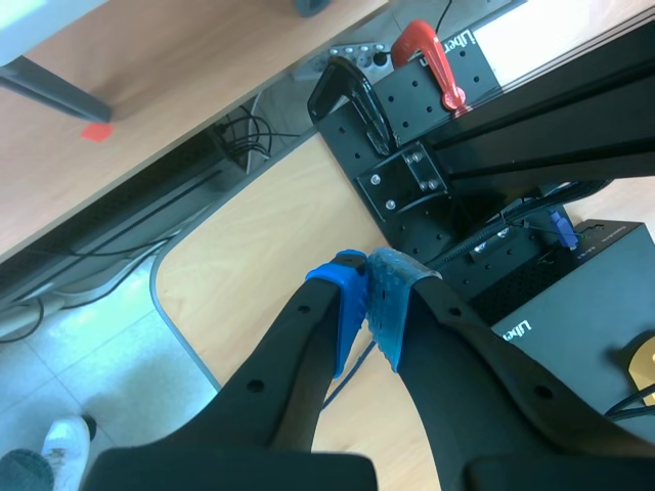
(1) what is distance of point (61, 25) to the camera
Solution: About 8.3 in
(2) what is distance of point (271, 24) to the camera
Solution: About 16.0 in
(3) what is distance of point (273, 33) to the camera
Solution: About 16.1 in
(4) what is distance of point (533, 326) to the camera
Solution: About 14.9 in
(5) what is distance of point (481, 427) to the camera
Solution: About 2.9 in
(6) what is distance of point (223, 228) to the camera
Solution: About 16.2 in
